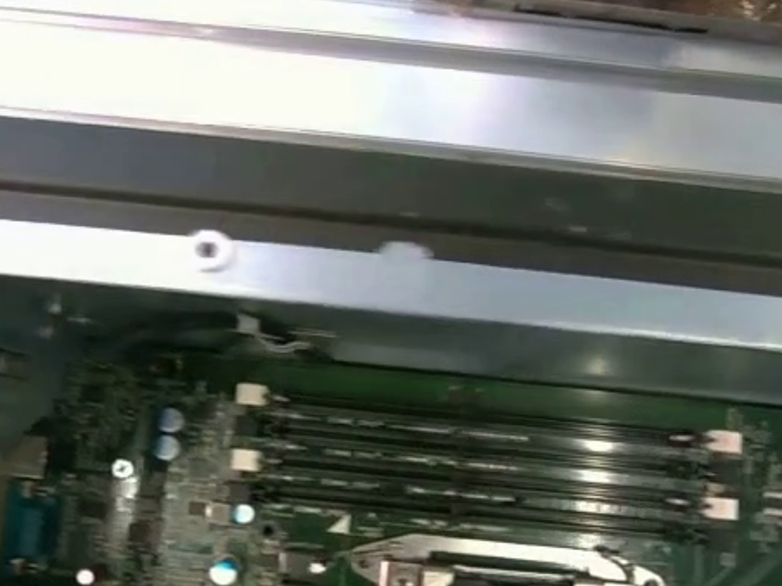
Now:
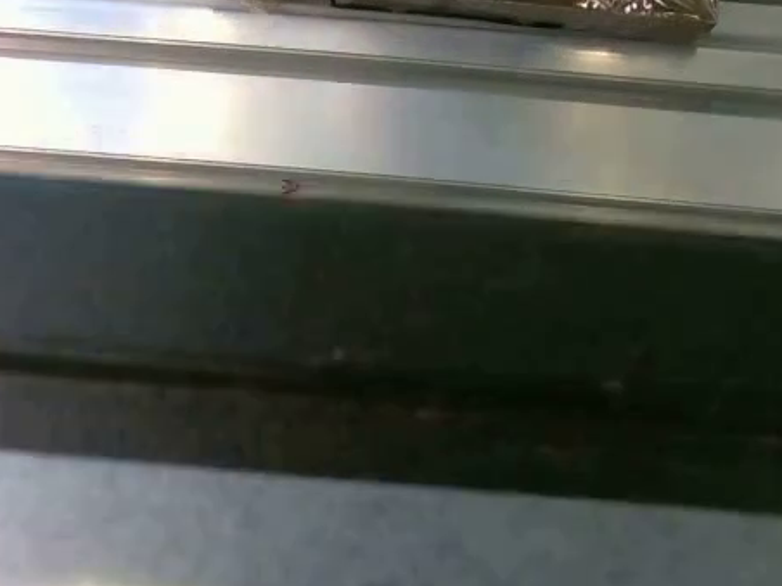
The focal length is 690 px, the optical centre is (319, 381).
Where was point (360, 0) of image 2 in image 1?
[540, 7]
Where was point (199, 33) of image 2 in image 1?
[404, 31]
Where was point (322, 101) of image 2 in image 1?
[505, 91]
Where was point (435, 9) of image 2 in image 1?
[601, 16]
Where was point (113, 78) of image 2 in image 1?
[332, 68]
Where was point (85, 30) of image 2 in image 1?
[308, 26]
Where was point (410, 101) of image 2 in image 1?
[578, 93]
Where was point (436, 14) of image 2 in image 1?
[601, 19]
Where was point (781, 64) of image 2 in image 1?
out of view
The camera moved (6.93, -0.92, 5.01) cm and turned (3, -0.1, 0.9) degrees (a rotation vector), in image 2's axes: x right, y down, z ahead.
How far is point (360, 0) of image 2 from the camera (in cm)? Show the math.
In image 1: (540, 7)
Lens distortion: small
With the camera's turn undone = (540, 7) rotated by (-3, 0.1, -0.9) degrees = (530, 49)
Shift in x = 530 - 360 = 170 px
Pixels from centre = 530 - 319 = 211 px
Depth = (focal length * move right - pixels from centre * move ahead) / shift = (690 * 6.93 - 211 * 5.01) / 170 = (4781.7 - 1057.11) / 170 = 3724.59 / 170 = 21.9 cm
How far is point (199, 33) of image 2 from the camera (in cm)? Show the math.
In image 1: (404, 31)
Lens distortion: small
With the camera's turn undone = (404, 31) rotated by (-3, 0.1, -0.9) degrees = (398, 74)
Shift in x = 398 - 199 = 199 px
Pixels from centre = 398 - 319 = 79 px
Depth = (focal length * move right - pixels from centre * move ahead) / shift = (690 * 6.93 - 79 * 5.01) / 199 = (4781.7 - 395.79) / 199 = 4385.91 / 199 = 22.0 cm
